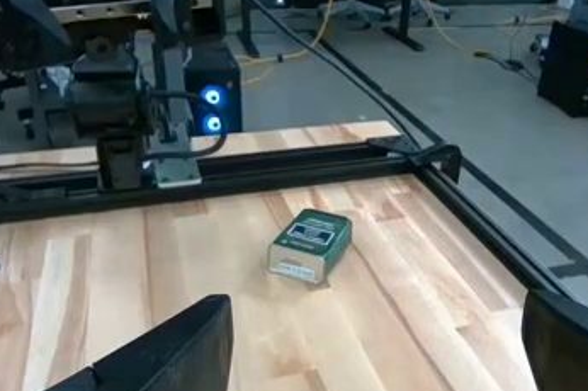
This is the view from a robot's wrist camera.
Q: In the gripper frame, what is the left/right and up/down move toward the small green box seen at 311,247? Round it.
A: left 4 cm, down 15 cm
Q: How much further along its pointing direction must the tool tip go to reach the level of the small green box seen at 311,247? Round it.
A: approximately 40 cm
